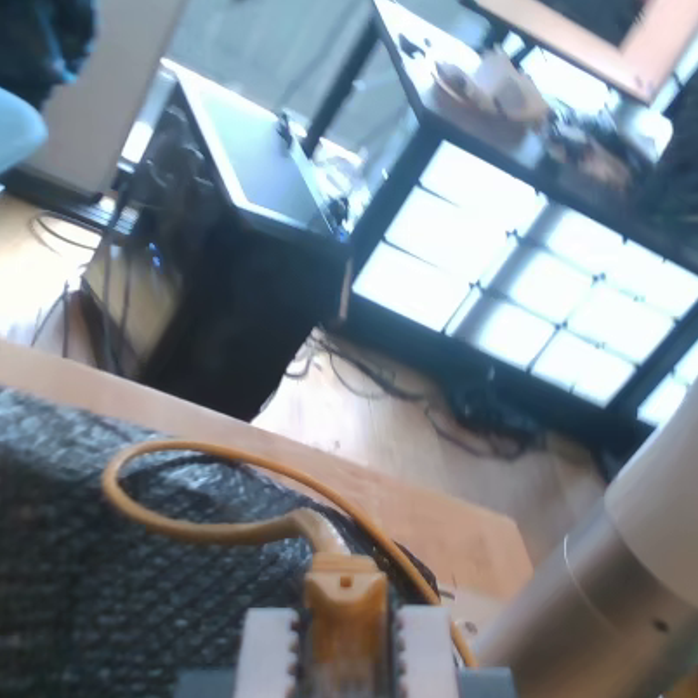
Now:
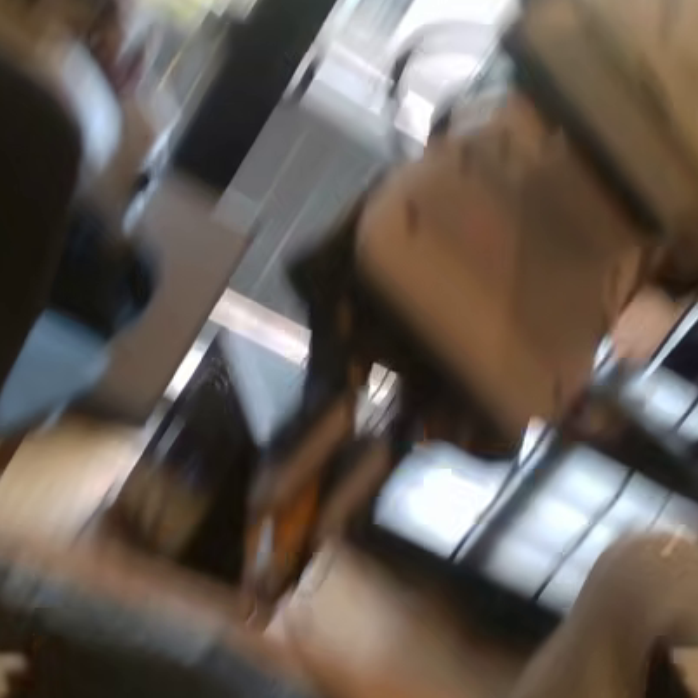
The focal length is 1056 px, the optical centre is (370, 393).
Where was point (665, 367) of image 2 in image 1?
[673, 106]
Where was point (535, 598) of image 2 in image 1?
[529, 369]
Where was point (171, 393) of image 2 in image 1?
[124, 165]
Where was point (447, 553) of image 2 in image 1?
[438, 325]
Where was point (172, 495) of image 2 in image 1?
[140, 280]
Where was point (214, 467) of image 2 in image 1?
[182, 248]
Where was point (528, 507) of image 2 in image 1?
[519, 274]
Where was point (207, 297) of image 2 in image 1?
[154, 52]
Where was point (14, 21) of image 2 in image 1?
out of view
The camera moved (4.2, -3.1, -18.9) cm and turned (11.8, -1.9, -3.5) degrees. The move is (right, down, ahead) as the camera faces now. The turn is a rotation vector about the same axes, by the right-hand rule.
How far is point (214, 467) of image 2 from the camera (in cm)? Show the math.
Same point in image 1: (182, 248)
Lens distortion: small
Without the rotation = (182, 248) rotated by (-11.8, 1.9, 3.5) degrees = (222, 457)
Shift in y = 457 - 467 = -10 px
Pixels from centre = 457 - 393 = 64 px
Depth = (focal length * move down - pixels from centre * move ahead) / shift = (1056 * (-3.1) - 64 * (-18.9)) / (-10) = (-3273.6 - (-1209.6)) / (-10) = -2064 / (-10) = 206.4 cm
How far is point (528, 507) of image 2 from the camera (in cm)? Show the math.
Same point in image 1: (519, 274)
Lens distortion: small
Without the rotation = (519, 274) rotated by (-11.8, 1.9, 3.5) degrees = (555, 503)
Shift in x = 555 - 528 = 27 px
Pixels from centre = 555 - 370 = 185 px
Depth = (focal length * move right - pixels from centre * move ahead) / shift = (1056 * 4.2 - 185 * (-18.9)) / 27 = (4435.2 - (-3496.5)) / 27 = 7931.7 / 27 = 293.8 cm
